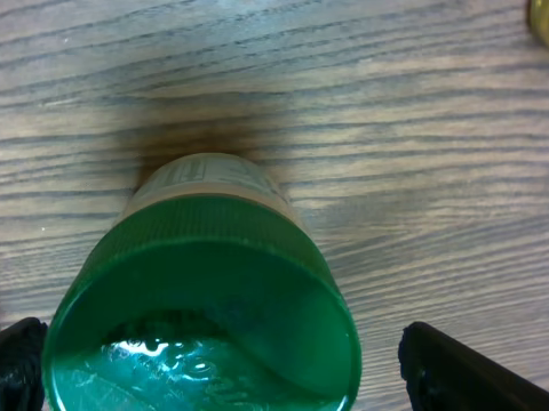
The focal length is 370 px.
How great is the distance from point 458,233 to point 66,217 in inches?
6.60

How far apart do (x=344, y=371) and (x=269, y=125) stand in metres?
0.094

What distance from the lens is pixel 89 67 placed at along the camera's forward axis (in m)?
0.127

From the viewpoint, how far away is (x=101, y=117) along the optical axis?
13.3cm

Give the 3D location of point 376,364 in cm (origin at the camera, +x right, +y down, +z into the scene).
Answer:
(5.0, 7.9, 18.9)

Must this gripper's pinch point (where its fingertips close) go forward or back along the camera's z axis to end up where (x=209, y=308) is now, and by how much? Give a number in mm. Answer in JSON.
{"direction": "back", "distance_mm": 23}

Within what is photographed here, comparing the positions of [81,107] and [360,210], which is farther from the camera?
[360,210]

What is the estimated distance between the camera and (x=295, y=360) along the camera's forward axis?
77 millimetres

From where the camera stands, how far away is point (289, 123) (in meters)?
0.146

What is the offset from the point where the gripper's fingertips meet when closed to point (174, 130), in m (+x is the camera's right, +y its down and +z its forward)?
(-0.028, -0.063, 0.045)

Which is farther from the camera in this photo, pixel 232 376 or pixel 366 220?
pixel 366 220

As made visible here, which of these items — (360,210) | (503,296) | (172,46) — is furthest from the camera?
(503,296)

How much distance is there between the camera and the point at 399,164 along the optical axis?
158 millimetres

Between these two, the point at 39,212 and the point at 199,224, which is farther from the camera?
the point at 39,212

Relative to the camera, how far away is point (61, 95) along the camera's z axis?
128 millimetres

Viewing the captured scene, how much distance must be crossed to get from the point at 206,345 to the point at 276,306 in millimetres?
16

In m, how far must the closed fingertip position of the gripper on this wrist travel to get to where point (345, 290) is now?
0.090

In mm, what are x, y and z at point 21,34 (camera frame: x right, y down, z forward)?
(-89, -60, 120)

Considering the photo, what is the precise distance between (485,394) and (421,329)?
0.023 meters

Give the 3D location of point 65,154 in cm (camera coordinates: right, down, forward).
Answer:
(-8.0, -2.0, 13.5)

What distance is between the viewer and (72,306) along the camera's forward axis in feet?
0.216

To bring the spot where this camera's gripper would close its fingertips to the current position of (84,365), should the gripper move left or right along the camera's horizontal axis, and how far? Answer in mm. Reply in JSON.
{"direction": "left", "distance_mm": 27}

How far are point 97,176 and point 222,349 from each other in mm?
97

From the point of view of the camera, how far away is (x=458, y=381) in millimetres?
77

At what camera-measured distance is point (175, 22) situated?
0.128 meters

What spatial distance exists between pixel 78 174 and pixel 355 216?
4.51 inches

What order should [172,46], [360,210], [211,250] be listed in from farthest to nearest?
[360,210] → [172,46] → [211,250]
